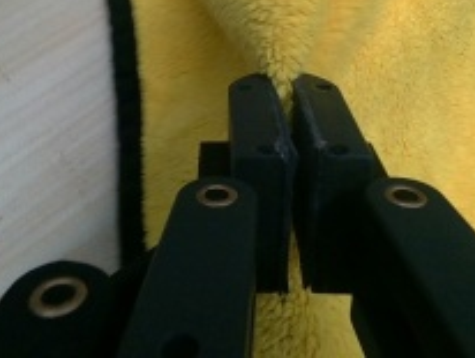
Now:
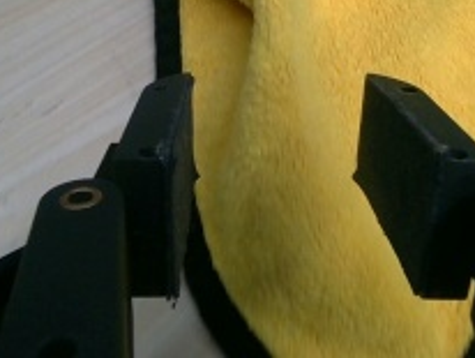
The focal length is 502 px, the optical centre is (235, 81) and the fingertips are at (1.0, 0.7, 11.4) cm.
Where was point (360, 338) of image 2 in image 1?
out of view
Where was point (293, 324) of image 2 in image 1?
out of view
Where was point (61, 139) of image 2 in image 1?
[0, 269]
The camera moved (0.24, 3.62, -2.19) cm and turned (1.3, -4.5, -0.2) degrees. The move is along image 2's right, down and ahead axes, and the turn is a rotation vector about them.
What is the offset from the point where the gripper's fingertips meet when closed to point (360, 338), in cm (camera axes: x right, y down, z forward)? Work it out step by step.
Same point in image 1: out of view, so can't triangulate
Estimated depth ≈ 9.7 cm
Right of the camera = (x - centre x) * depth / focal length = (360 - 235) * 9.7 / 502 = 2.4 cm
Down from the camera = (y - centre y) * depth / focal length = (338 - 81) * 9.7 / 502 = 5.0 cm
From the fingertips = (right, down, depth) - fingertips = (2.4, 5.0, 9.7) - (1.0, 0.7, 11.4) = (1.4, 4.3, -1.7) cm
Is that point where the fingertips would close? no
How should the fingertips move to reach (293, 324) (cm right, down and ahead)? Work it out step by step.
Same point in image 1: out of view, so can't triangulate
Estimated depth ≈ 11.8 cm
Right of the camera = (x - centre x) * depth / focal length = (293 - 235) * 11.8 / 502 = 1.4 cm
Down from the camera = (y - centre y) * depth / focal length = (324 - 81) * 11.8 / 502 = 5.7 cm
From the fingertips = (right, down, depth) - fingertips = (1.4, 5.7, 11.8) - (1.0, 0.7, 11.4) = (0.4, 5.0, 0.4) cm
Is that point where the fingertips would close? no
